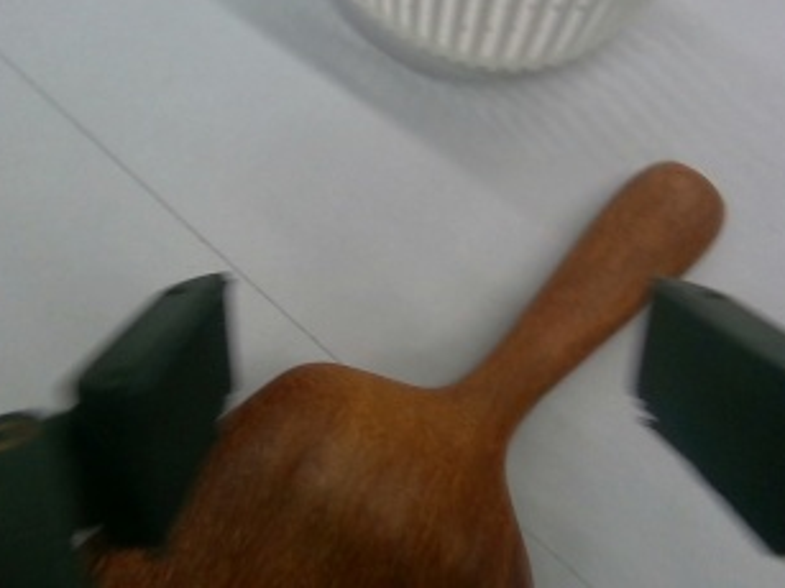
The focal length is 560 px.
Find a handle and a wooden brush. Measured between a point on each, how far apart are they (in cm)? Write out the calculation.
Handle: at (653, 231), depth ≈ 15.2 cm
Wooden brush: at (351, 494), depth ≈ 11.9 cm
Offset across the image ≈ 10.0 cm
Depth offset = 15.2 - 11.9 = 3.3 cm
Total distance = √(offset across the image² + depth offset²) = √(10.0² + 3.3²) = 10.5 cm
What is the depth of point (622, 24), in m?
0.17
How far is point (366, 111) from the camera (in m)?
0.18
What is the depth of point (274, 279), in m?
0.17
